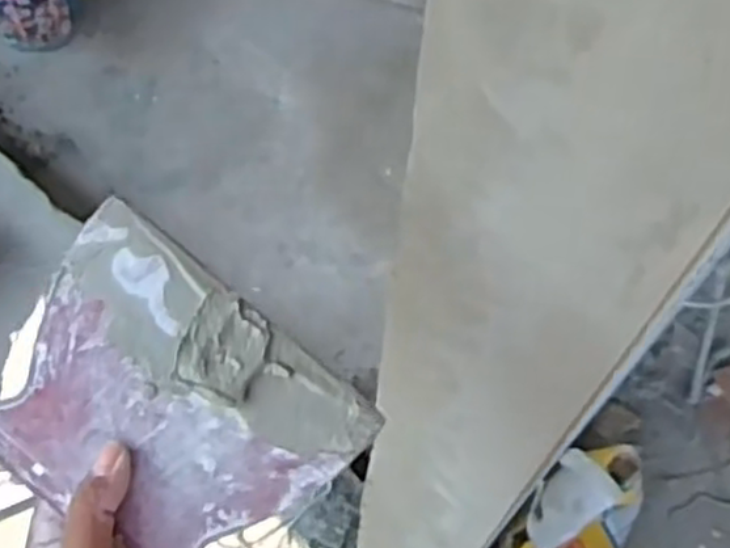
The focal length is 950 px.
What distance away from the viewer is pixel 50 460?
0.45 m

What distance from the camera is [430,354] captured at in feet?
2.40

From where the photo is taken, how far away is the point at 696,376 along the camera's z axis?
2319 millimetres

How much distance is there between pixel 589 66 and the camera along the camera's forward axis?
0.39 metres

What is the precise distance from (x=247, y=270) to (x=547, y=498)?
101.5 centimetres

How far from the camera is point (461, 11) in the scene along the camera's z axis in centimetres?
41.5

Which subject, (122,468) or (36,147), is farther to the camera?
(36,147)

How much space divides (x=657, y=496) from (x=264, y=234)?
3.805 ft

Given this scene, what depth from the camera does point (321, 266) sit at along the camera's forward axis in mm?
2665

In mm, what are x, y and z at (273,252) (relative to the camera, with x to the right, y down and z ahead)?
(-243, -57, 2500)

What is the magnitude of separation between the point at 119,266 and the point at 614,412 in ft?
6.56

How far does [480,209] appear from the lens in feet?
1.73

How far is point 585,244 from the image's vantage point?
48.5 centimetres

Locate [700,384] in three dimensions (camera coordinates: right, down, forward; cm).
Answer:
(80.8, 26.6, 233.4)

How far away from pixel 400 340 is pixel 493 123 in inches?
13.11

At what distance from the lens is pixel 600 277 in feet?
1.62

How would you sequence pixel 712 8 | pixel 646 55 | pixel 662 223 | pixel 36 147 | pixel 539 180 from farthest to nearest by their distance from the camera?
1. pixel 36 147
2. pixel 539 180
3. pixel 662 223
4. pixel 646 55
5. pixel 712 8

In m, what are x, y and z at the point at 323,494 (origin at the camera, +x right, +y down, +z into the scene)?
(-0.083, 0.433, 1.871)

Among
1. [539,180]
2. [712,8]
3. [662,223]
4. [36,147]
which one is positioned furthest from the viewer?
[36,147]

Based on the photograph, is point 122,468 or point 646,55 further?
point 122,468

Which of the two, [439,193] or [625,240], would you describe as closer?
[625,240]

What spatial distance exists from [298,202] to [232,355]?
2.24 metres

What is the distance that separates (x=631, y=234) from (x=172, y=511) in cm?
25.2
